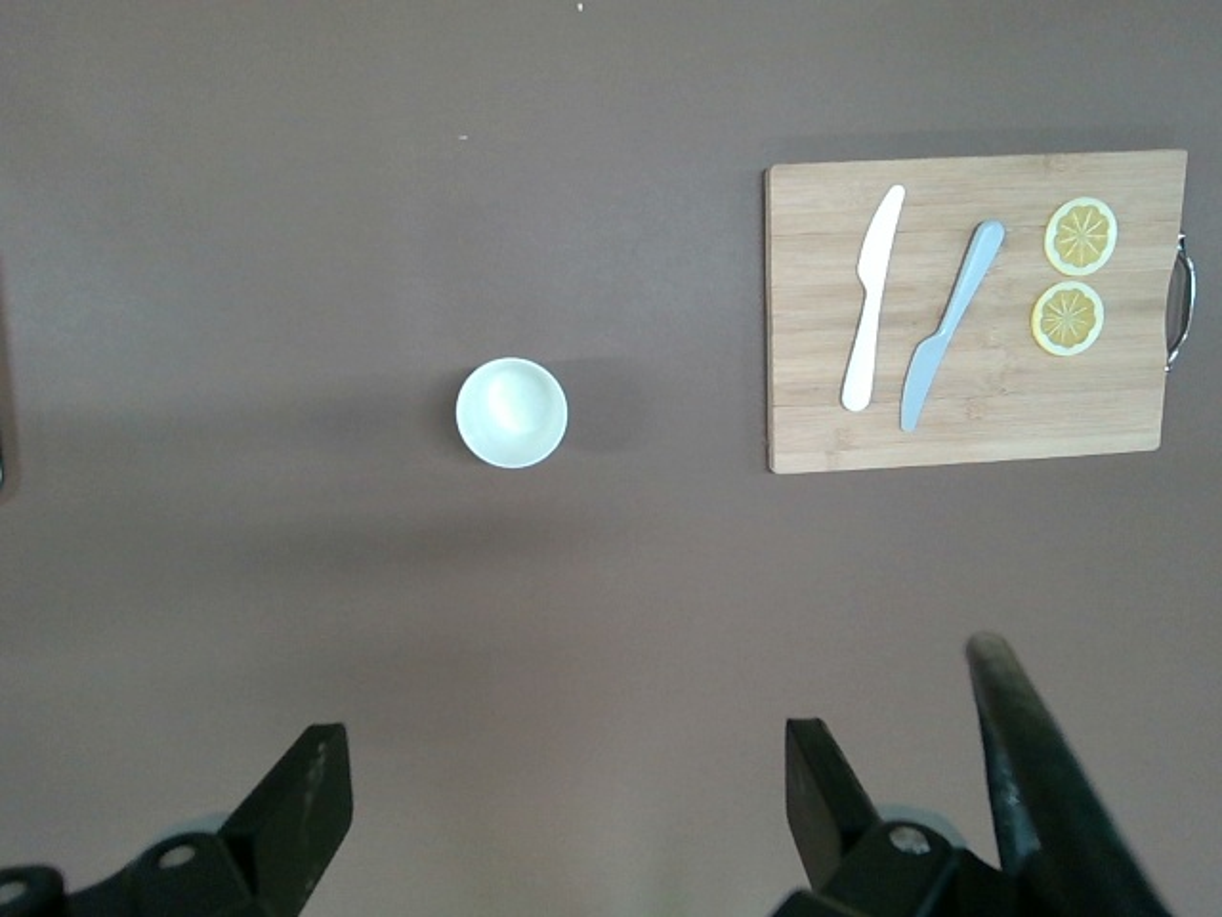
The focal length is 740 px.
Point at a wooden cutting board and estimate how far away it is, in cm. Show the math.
Position in the image: (1007, 400)
Endpoints: (769, 319), (1165, 305)
Size in the image = √((1165 − 769)² + (319 − 305)²) = 396 px
True size ≈ 32.5 cm
Distance = focal length × true size ÷ size in the image = 740 × 32.5 ÷ 396 = 60.7 cm
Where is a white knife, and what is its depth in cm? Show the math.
Position in the image: (875, 249)
Endpoints: (851, 410), (888, 189)
Size in the image = √((888 − 851)² + (410 − 189)²) = 224 px
True size ≈ 17.0 cm
Distance = focal length × true size ÷ size in the image = 740 × 17.0 ÷ 224 = 56.2 cm
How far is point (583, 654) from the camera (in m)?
0.629
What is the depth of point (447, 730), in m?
0.635
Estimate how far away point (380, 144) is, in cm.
54.7
